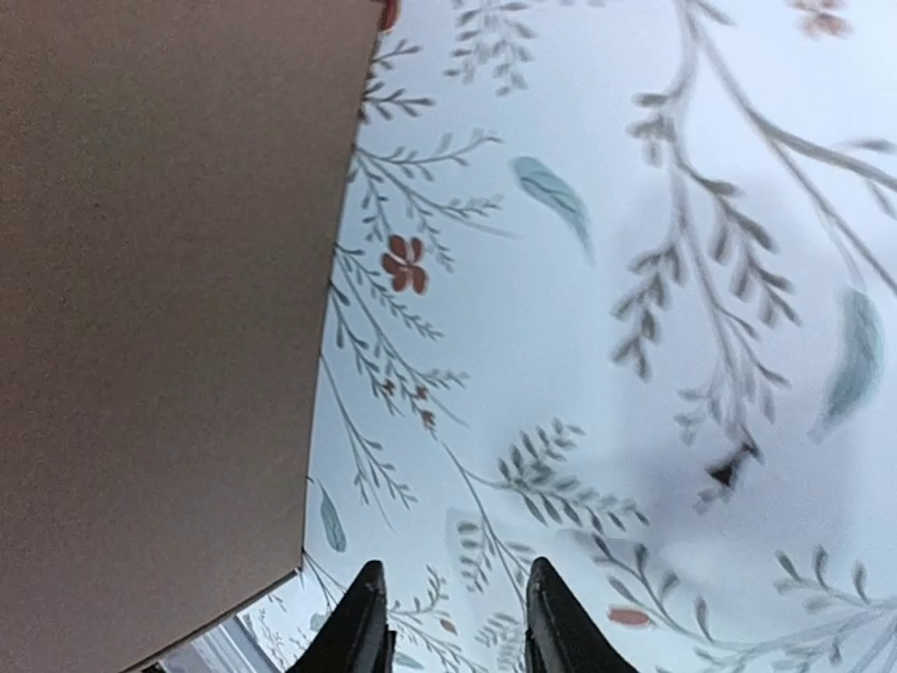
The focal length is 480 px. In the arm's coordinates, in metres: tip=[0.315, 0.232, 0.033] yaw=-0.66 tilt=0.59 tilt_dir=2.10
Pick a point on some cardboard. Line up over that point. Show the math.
Cardboard: pixel (175, 132)
Going straight down, the gripper lands at: (503, 527)
Gap right in the picture: about -0.039 m
Gap up in the picture: about 0.093 m
Picture right, in the arm's axes = (cos(yaw), sin(yaw)) = (cos(-0.66), sin(-0.66)) = (0.790, -0.613)
Picture up, in the arm's axes = (-sin(yaw), cos(yaw)) = (0.613, 0.790)
Move = gap right * picture right + gap up * picture up = -0.039 * (0.790, -0.613) + 0.093 * (0.613, 0.790) = (0.026, 0.097) m
Target = tip + move = (0.315, 0.232) + (0.026, 0.097) = (0.341, 0.329) m
Length of the move = sqrt(0.026^2 + 0.097^2) = 0.100 m
Already lined up (within 0.02 m)? 0.100 >= 0.02, so no
